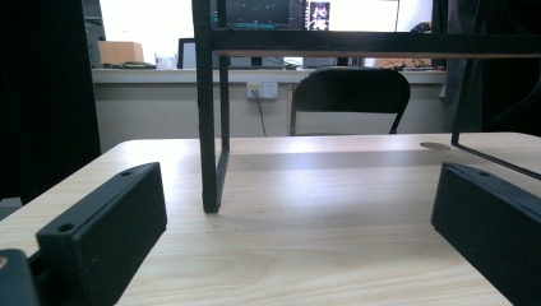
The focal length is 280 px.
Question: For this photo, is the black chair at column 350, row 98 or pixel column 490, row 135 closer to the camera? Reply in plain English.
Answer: I'd say pixel column 490, row 135.

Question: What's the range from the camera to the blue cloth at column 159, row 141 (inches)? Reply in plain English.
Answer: I can't find the blue cloth in this picture.

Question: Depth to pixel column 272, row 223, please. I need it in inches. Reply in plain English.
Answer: 8.8 inches, roughly.

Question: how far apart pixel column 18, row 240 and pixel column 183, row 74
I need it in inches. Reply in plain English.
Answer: That's roughly 52.9 inches.

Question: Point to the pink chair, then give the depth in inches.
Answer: There isn't a pink chair in this view.

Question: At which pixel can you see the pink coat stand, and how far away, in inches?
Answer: This image doesn't seem to have a pink coat stand in it.

